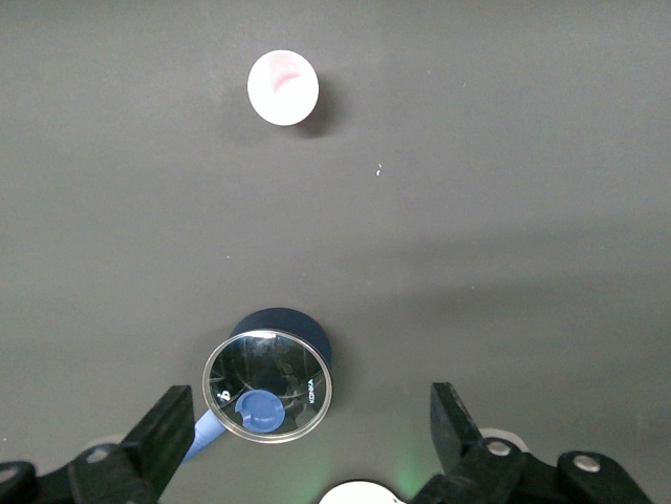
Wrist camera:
Prompt: whats the distance to the dark blue saucepan at (275, 378) from the gripper fingers
1) 20.1cm
2) 38.5cm
Response: 2)

